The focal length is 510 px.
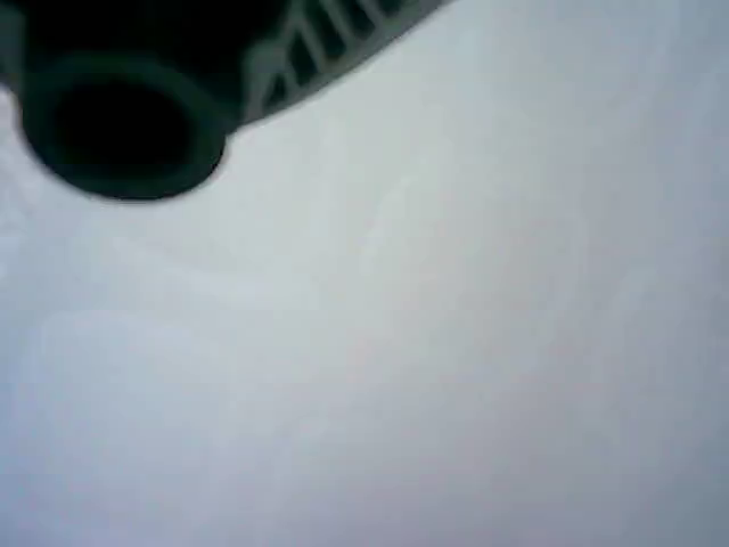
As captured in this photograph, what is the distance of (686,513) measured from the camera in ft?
0.975

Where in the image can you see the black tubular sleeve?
[115,127]

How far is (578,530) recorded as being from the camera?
0.294 metres

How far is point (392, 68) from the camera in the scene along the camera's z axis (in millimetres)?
296
